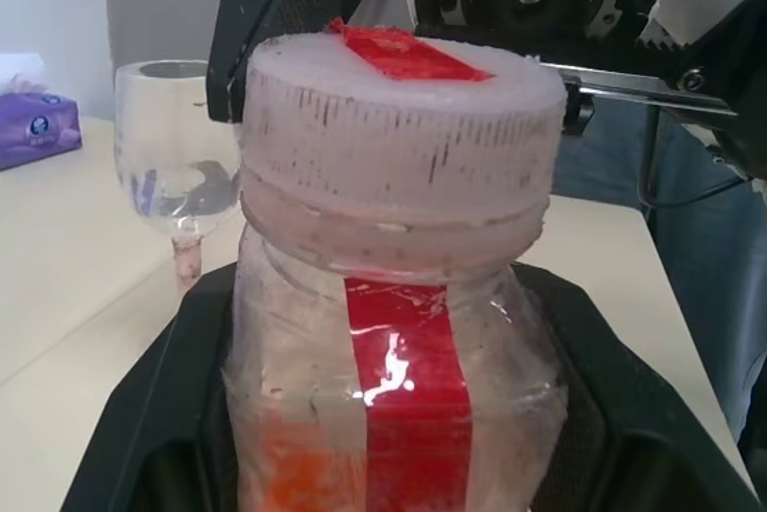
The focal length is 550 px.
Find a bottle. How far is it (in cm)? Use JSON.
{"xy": [455, 410], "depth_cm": 5.7}
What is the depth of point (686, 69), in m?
0.138
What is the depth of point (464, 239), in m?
0.059
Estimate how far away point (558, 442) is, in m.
0.066
